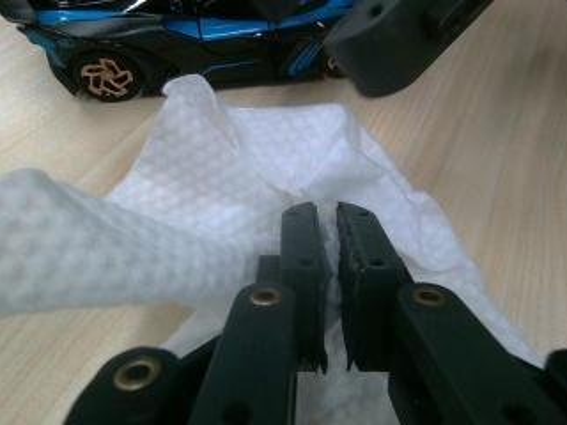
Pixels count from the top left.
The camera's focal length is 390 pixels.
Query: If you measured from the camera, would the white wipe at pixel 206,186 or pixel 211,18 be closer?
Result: The white wipe at pixel 206,186
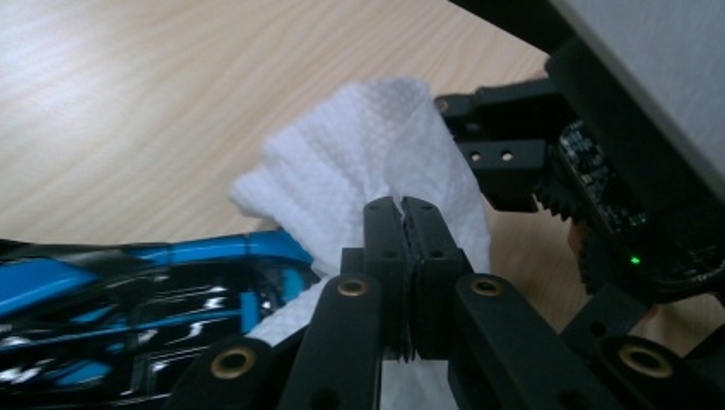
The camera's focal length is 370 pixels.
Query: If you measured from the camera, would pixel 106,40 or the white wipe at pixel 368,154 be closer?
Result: The white wipe at pixel 368,154
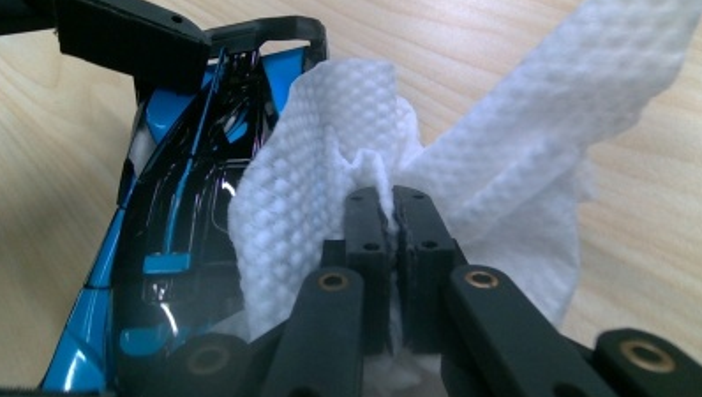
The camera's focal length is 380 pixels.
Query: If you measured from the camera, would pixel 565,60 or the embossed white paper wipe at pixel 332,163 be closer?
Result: Pixel 565,60
